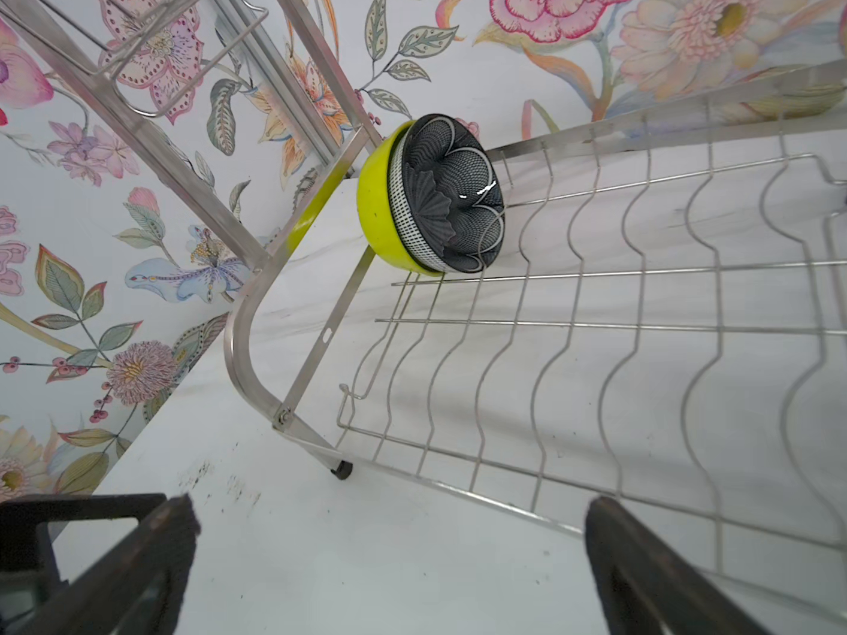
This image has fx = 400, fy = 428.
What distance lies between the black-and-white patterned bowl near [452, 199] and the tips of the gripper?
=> Around 28.9 centimetres, I'd say.
